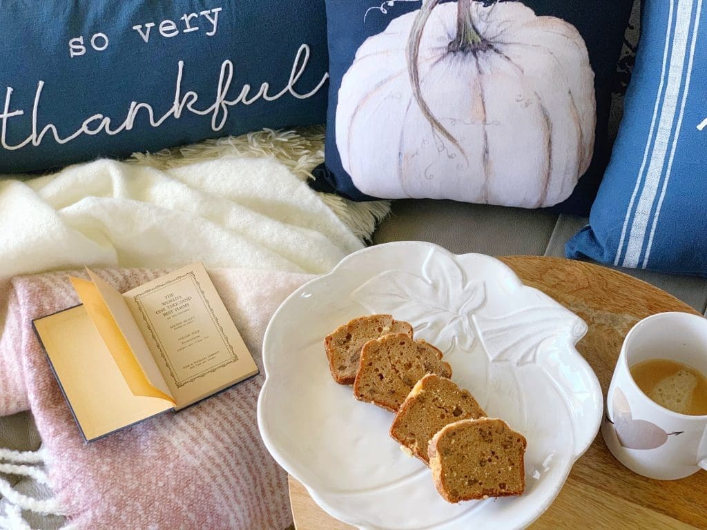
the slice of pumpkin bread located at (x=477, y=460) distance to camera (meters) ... 0.859
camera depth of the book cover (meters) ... 1.029
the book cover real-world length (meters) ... 0.195
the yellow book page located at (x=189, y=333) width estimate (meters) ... 0.092
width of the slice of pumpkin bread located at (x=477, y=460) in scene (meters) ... 0.079
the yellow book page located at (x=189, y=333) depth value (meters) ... 1.067
